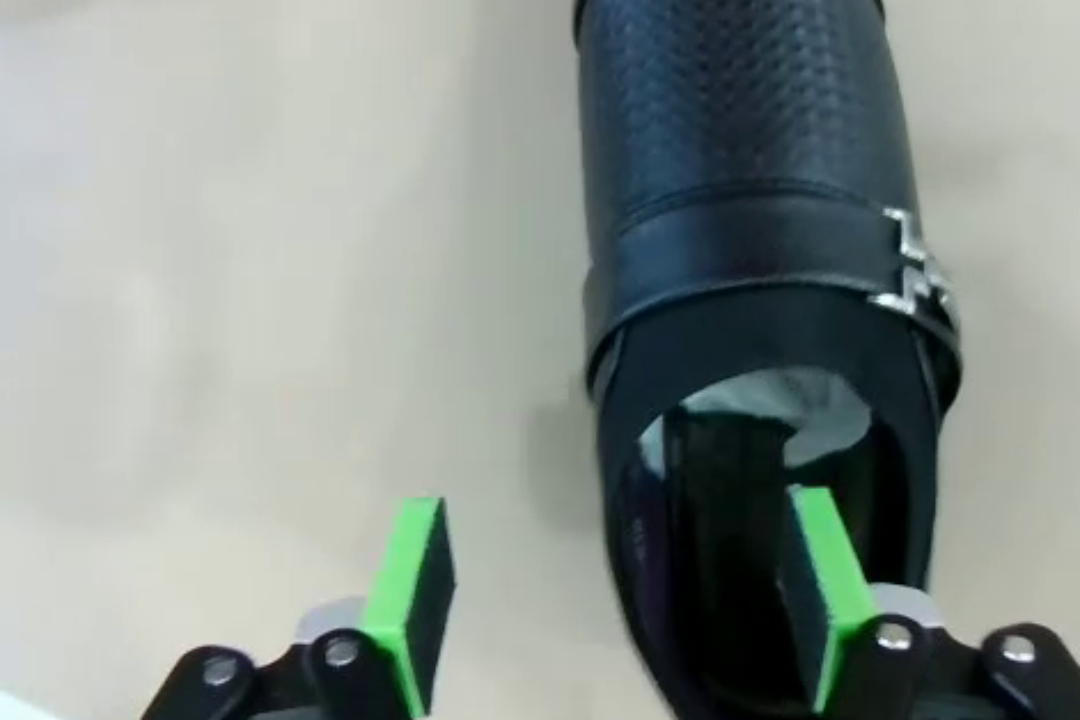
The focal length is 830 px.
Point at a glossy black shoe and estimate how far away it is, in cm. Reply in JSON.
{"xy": [771, 324], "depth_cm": 15.1}
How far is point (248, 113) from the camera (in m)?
0.262
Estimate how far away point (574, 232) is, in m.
0.248
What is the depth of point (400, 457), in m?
0.266
